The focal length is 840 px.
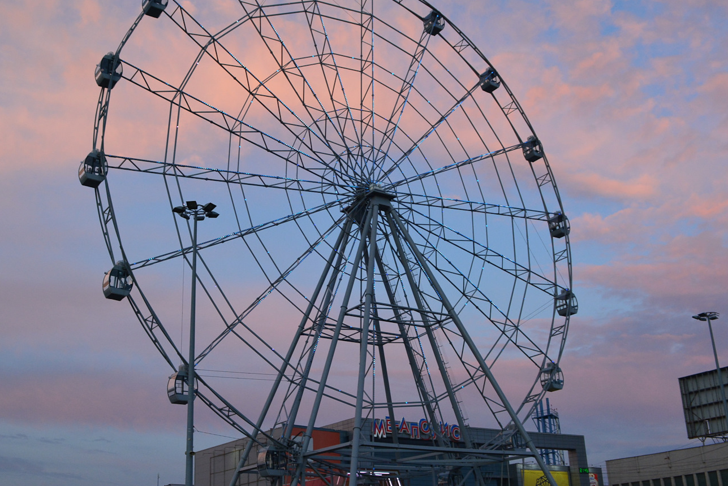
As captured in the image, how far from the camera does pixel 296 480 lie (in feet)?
122

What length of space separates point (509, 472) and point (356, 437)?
144 feet

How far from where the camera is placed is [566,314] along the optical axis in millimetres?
42885

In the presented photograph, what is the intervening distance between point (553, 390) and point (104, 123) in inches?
961

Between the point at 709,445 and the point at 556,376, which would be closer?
the point at 556,376

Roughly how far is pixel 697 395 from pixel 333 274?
49.6 meters

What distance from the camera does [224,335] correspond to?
1370 inches

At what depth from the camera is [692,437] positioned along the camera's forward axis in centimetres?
7493

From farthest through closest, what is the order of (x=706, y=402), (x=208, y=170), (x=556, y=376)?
(x=706, y=402) > (x=556, y=376) > (x=208, y=170)

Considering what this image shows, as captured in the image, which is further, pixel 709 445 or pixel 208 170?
pixel 709 445

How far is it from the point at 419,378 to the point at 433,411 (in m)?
1.66

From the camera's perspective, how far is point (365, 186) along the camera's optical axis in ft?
128

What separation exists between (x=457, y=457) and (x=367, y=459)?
53.2 feet

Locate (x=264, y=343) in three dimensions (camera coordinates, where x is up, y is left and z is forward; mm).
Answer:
(-4204, 4186, 35072)

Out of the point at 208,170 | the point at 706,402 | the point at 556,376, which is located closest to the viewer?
the point at 208,170

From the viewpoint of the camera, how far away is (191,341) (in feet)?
109

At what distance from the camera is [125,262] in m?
33.4

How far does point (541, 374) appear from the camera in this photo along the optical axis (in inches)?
1647

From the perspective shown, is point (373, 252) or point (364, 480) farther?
point (364, 480)

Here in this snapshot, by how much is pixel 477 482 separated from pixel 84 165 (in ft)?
77.0

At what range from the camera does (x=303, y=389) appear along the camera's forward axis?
3623 centimetres

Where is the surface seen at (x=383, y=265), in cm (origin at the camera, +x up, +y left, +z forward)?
(-106, -89, 3918)

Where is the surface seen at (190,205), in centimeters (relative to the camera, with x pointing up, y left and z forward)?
(149, 699, 3341)
